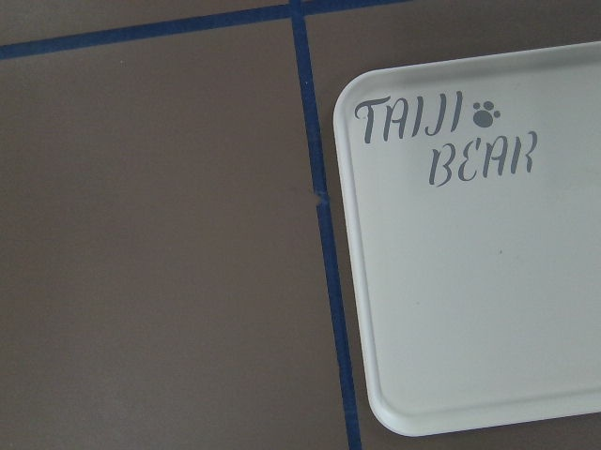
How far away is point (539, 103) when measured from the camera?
316mm

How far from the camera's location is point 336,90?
318mm

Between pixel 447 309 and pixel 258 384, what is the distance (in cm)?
15.3

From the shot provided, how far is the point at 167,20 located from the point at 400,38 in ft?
0.554

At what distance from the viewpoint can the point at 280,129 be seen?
0.320m

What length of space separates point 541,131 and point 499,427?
225mm

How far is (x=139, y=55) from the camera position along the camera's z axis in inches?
12.47

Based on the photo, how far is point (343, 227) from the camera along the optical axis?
0.325 metres

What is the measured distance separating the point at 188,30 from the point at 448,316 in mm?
284

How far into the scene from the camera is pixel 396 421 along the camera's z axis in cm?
32.8

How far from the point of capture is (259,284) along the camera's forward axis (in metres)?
0.328

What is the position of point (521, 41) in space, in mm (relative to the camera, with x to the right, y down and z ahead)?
(160, -135, 315)

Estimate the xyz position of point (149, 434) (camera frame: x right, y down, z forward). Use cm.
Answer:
(-11.6, 16.0, 33.6)

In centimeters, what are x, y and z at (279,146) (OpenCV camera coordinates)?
(-1.6, -5.9, 32.1)

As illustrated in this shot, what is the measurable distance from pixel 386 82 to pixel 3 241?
307 mm

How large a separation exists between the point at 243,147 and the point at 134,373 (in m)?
0.191

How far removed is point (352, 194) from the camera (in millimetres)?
320

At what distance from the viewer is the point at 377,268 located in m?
0.325
